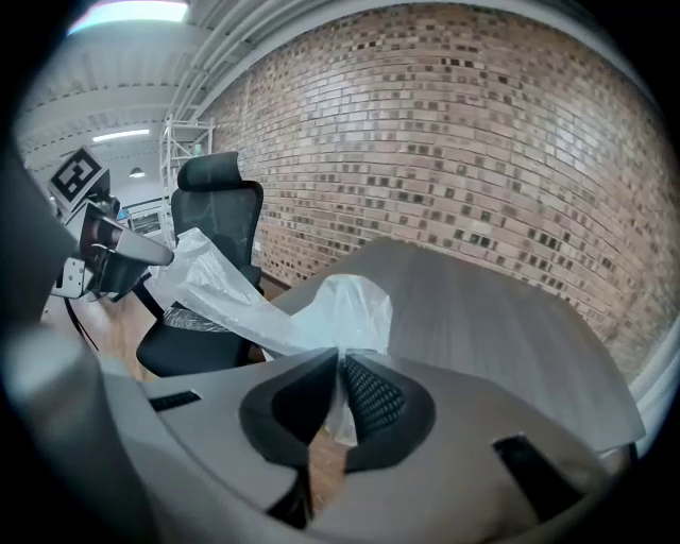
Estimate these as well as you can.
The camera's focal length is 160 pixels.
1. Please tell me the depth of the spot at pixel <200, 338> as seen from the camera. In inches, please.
17.0 inches
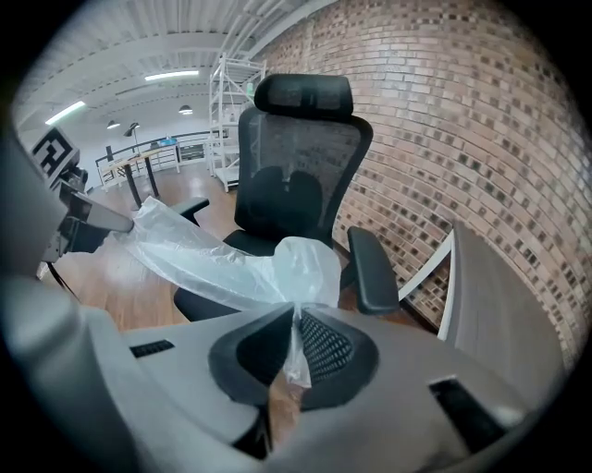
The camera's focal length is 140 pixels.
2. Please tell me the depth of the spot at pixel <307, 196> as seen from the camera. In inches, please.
19.3 inches
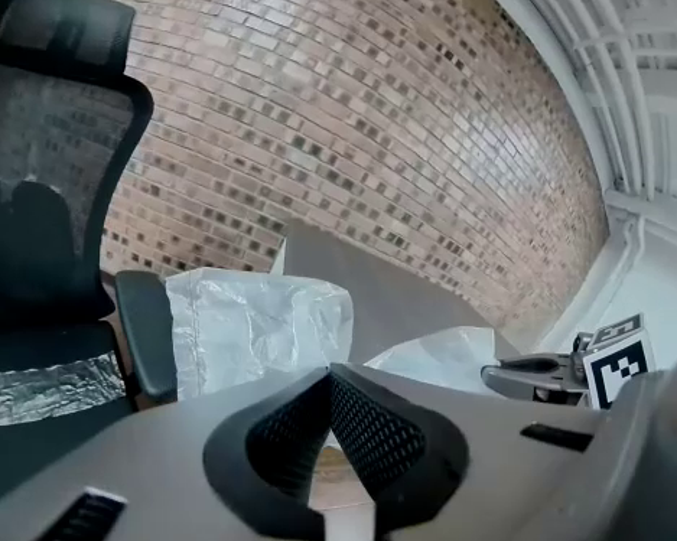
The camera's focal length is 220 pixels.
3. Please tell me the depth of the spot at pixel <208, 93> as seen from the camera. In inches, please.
22.6 inches
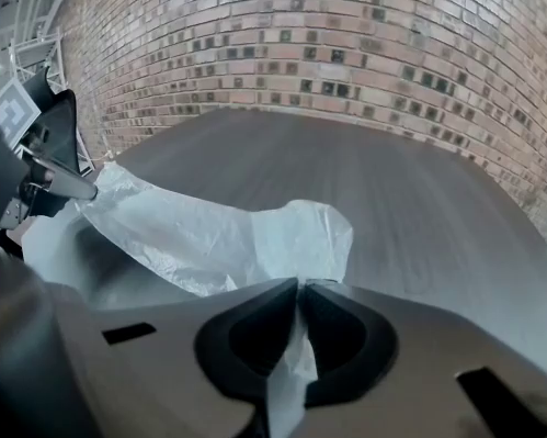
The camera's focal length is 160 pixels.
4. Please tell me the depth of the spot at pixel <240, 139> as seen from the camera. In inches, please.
13.9 inches
